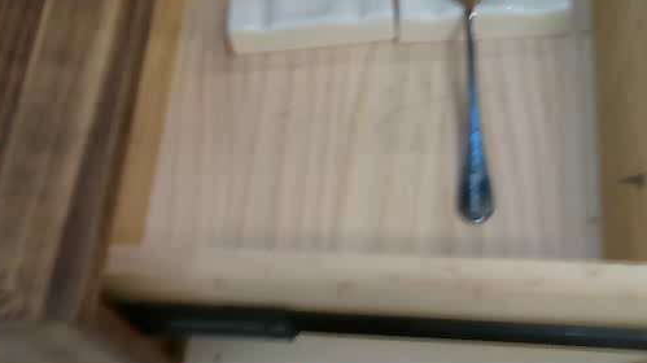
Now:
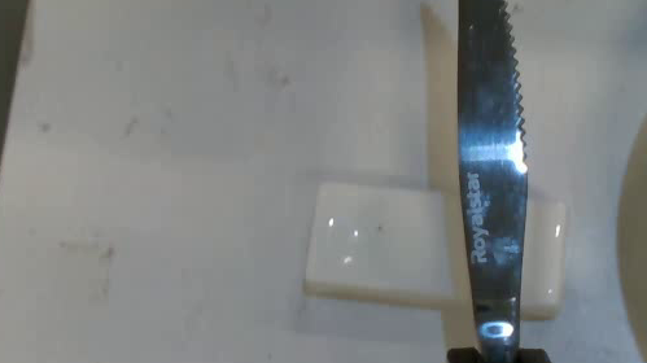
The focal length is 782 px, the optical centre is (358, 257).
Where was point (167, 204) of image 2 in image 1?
out of view
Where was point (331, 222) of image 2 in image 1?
out of view
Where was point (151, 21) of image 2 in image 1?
out of view
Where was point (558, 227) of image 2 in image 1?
out of view
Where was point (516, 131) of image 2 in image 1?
out of view
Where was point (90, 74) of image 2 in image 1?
out of view
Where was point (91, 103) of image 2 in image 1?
out of view
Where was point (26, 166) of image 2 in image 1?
out of view
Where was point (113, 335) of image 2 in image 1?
out of view
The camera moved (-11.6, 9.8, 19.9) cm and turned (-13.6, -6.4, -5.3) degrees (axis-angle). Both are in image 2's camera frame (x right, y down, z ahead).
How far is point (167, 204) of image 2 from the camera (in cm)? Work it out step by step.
Same point in image 1: out of view, so can't triangulate
Depth ~ 25.6 cm
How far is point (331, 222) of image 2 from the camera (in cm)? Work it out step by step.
Same point in image 1: out of view, so can't triangulate
Depth ~ 23.1 cm
